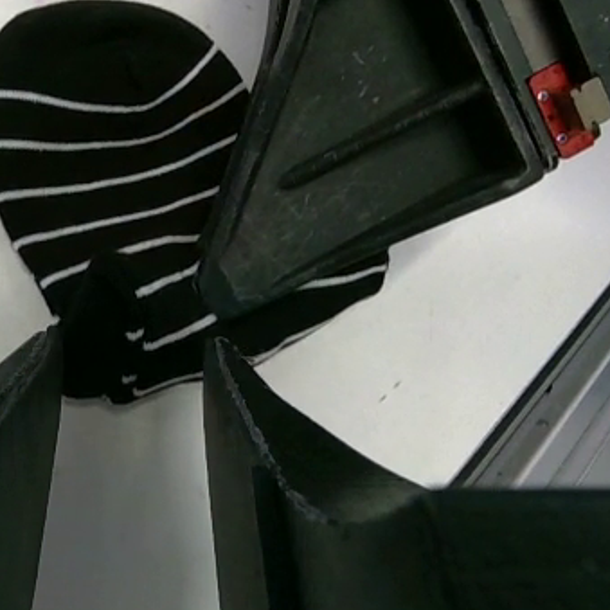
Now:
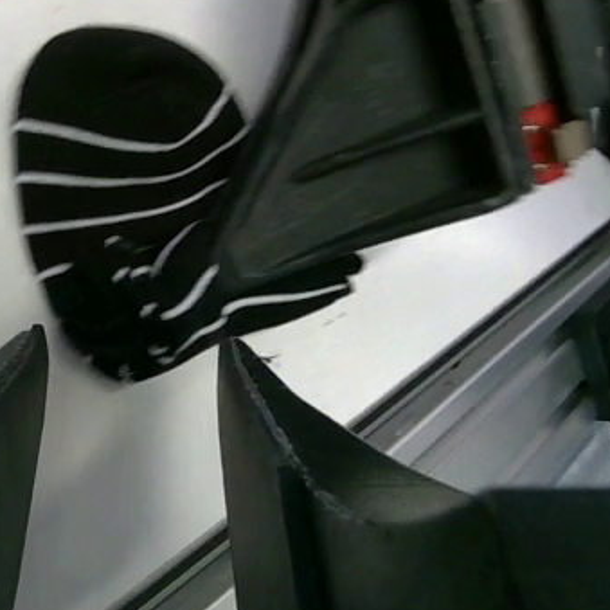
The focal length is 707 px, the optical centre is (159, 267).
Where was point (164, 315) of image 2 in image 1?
moved
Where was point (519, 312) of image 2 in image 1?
out of view
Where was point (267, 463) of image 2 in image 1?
on the gripper
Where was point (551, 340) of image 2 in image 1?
out of view
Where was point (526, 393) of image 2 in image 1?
out of view
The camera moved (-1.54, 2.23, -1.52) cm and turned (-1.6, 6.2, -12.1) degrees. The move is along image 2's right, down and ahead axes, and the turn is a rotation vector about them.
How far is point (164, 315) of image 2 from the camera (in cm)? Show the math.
Same point in image 1: it moved, so can't triangulate
Depth by eye: about 17.5 cm
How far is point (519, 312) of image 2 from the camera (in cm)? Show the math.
Same point in image 1: out of view, so can't triangulate
Depth by eye: about 31.4 cm
